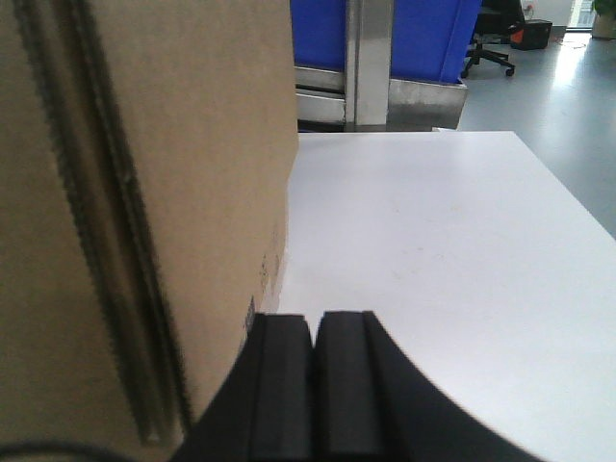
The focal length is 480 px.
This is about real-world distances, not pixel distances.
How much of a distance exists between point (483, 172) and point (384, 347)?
21.45 inches

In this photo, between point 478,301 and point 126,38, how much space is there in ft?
1.16

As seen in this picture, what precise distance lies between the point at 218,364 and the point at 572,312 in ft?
1.05

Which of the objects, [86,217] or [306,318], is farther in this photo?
[306,318]

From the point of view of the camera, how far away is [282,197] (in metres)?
0.31

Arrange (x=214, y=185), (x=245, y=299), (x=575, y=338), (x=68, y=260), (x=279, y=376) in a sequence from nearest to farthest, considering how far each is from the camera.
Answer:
(x=279, y=376) < (x=68, y=260) < (x=214, y=185) < (x=245, y=299) < (x=575, y=338)

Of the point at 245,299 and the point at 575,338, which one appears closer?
the point at 245,299

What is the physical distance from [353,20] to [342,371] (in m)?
0.66

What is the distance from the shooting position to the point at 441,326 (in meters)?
0.36

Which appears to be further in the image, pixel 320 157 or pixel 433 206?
pixel 320 157

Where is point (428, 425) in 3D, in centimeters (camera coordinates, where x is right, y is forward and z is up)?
(1.7, 6.6, -2.9)

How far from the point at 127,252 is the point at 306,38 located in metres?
0.68

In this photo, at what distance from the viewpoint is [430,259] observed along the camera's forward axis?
43.7 cm

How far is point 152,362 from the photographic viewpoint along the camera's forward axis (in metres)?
0.12

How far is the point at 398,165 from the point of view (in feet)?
2.03

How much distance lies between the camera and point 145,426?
4.96 inches

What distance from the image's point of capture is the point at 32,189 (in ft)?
0.32

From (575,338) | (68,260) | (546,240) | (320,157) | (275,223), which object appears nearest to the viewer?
(68,260)

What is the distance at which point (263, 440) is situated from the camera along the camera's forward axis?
0.07 m

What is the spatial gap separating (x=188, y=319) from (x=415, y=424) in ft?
0.25

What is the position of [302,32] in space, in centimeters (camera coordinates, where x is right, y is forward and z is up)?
(-0.7, 72.7, 27.4)

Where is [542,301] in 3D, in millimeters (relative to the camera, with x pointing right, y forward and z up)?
(186, 384, -70)

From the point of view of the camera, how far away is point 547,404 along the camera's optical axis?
0.988ft
